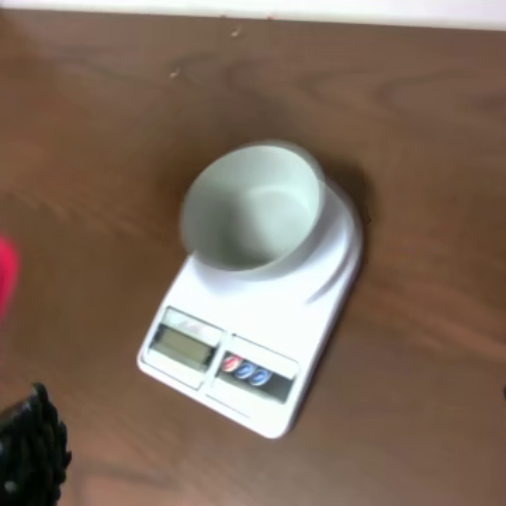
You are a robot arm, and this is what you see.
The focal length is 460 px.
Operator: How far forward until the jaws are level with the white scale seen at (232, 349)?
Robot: about 10 in
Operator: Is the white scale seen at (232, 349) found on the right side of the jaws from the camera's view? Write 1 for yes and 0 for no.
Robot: 0
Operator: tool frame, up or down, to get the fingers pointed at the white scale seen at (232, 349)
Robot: down
